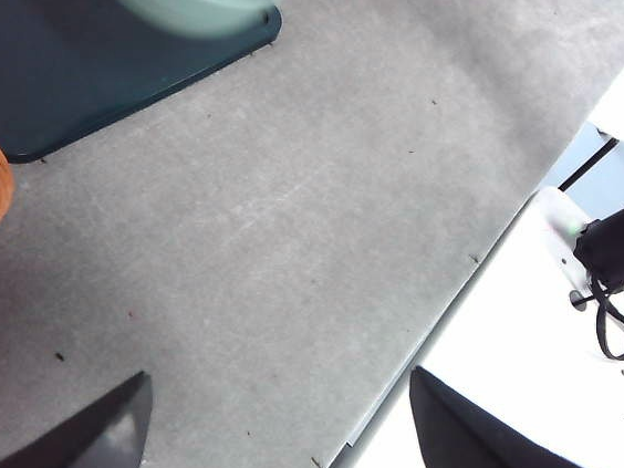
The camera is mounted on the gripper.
<question>sideways and vertical correction to aim the gripper at the tray located at (63, 74)? (in cm) Reply in plain English.</question>
<answer>To point right at the tray located at (63, 74), I need to shift 14.5 cm left and 7.1 cm up.</answer>
<question>How much approach distance remains between the fingertips and the tray located at (63, 74)? (in cm) Reply in plain English.</question>
<answer>Counting only the direction the gripper points, the tray located at (63, 74) is ahead of the jaw tips by 24.8 cm.</answer>
